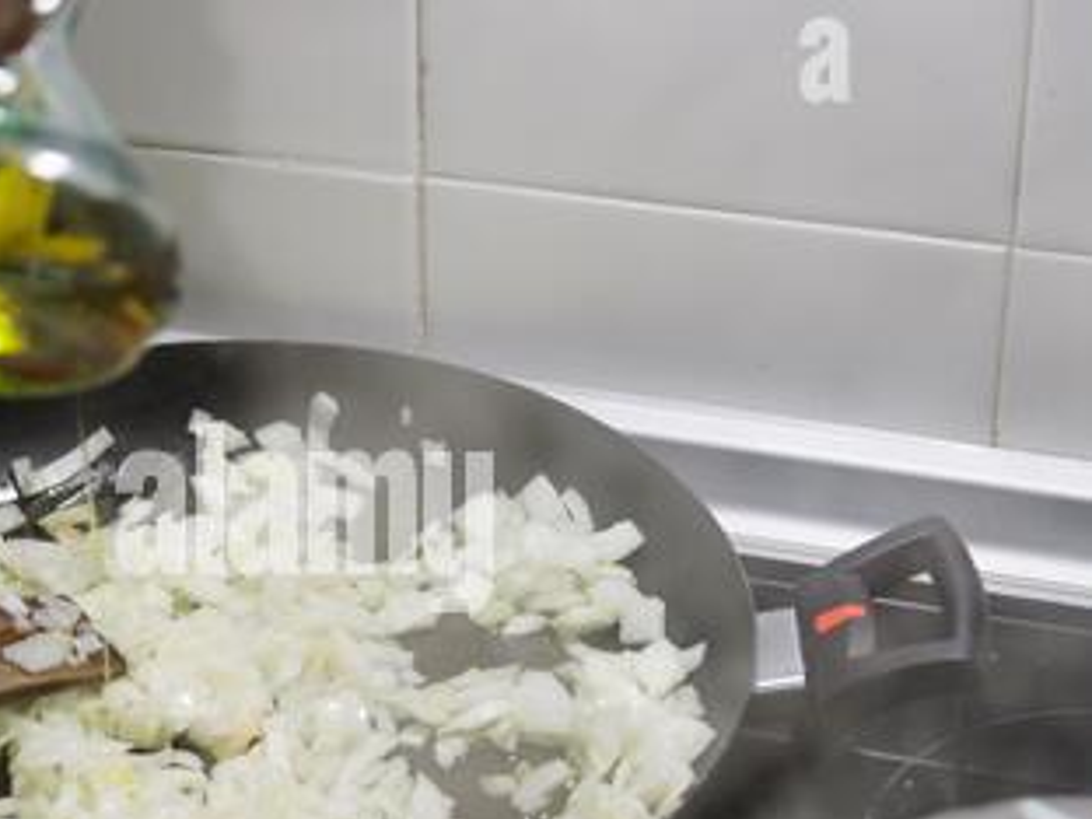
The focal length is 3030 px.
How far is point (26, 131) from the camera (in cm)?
67.7
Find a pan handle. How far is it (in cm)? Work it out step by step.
Location: (855, 628)
Edge pixels: (810, 687), (967, 554)
Size in pixels = √((967 − 810)² + (687 − 554)²) = 206 px
Real size ≈ 6.1 cm
Depth = focal length × real size / size in pixels = 3030 × 6.1 / 206 = 89.7 cm
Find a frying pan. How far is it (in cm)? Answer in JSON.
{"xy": [159, 418], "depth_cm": 102.4}
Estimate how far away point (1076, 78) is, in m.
0.881
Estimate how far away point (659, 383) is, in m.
0.992
